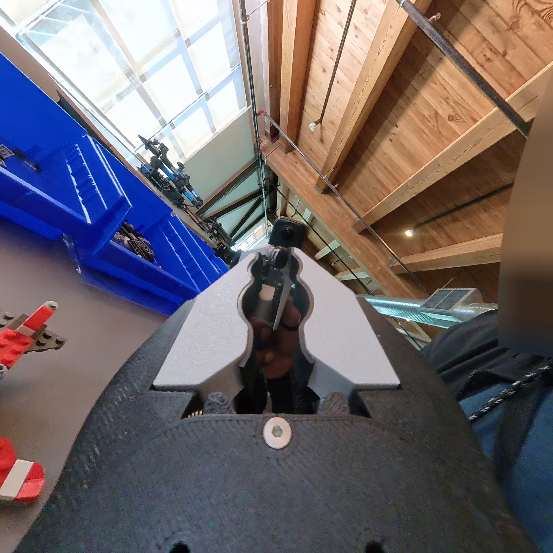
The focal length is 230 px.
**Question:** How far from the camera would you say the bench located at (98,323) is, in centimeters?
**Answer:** I'd estimate 25.8 cm.

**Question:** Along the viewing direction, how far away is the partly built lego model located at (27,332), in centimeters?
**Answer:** It's roughly 15.1 cm from the lens.

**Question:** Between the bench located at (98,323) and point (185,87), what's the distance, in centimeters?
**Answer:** Just about 394.2 cm.

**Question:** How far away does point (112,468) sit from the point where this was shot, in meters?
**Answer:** Around 0.045 m.

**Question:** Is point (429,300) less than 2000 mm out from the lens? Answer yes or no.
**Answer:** No.

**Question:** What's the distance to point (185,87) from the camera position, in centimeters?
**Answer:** 307.6 cm from the camera.

